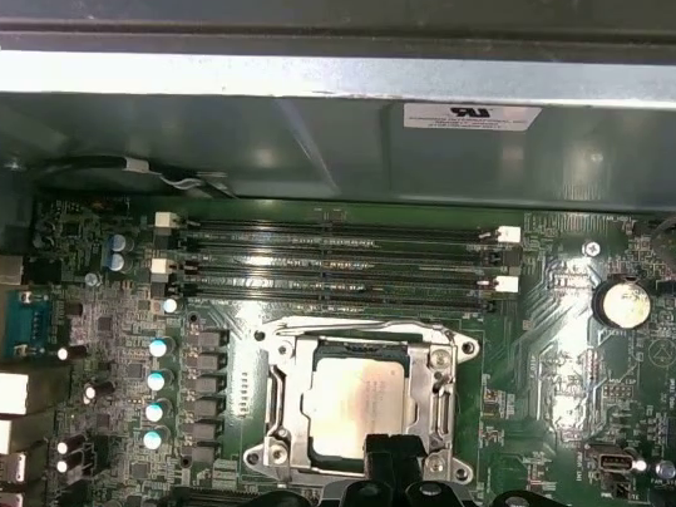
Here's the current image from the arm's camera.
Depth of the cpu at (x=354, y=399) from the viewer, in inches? Close to 8.6 in.
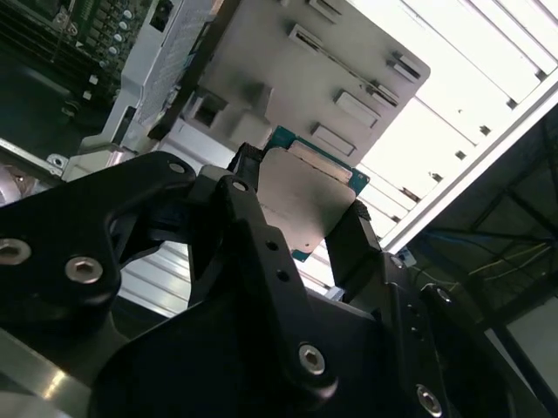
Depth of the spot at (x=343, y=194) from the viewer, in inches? Close to 5.8 in.
